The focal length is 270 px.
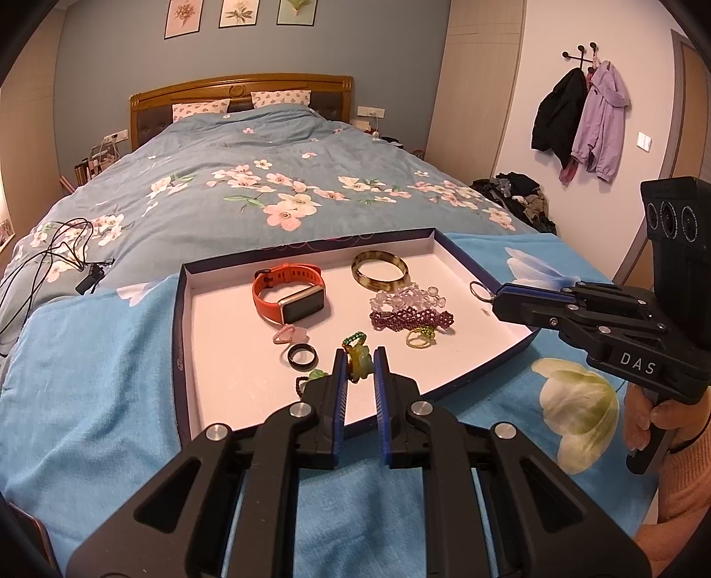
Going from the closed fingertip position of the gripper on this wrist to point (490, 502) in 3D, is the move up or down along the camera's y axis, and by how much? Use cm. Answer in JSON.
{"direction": "down", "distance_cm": 2.5}

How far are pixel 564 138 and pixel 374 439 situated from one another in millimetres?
1714

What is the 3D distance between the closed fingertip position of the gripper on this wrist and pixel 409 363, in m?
0.10

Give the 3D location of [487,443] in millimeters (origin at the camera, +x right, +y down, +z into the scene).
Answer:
(39, 48, 67)

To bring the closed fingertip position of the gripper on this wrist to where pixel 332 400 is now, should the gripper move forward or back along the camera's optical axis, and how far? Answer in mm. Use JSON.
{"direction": "back", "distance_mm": 45}

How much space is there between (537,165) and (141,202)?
2.06 m

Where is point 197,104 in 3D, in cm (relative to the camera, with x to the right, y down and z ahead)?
(-114.2, -128.5, 135.7)

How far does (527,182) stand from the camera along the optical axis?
1.42 meters

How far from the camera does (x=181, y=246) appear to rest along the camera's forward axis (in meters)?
0.39

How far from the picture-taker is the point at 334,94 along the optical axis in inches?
69.64

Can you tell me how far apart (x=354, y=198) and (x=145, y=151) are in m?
1.28

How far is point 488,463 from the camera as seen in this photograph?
0.204 ft

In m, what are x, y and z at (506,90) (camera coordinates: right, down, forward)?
(1.085, -1.446, 1.405)

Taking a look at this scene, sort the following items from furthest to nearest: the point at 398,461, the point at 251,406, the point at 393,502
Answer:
1. the point at 251,406
2. the point at 393,502
3. the point at 398,461

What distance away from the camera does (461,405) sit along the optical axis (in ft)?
0.61

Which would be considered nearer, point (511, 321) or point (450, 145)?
point (511, 321)

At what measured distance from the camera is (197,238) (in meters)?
0.40

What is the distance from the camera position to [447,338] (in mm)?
238

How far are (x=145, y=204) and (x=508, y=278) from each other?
818 millimetres

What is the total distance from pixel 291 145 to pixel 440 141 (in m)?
1.67

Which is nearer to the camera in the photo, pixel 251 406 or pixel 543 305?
pixel 543 305

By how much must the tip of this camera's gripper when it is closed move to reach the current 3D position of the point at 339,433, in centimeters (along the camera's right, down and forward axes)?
(-0.6, 0.9, -5.6)

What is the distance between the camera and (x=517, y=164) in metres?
1.55

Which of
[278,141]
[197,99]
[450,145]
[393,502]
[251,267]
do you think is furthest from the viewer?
[450,145]

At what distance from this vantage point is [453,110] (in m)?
1.97

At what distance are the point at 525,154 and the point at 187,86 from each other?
2.49 meters

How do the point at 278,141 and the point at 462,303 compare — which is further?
the point at 278,141
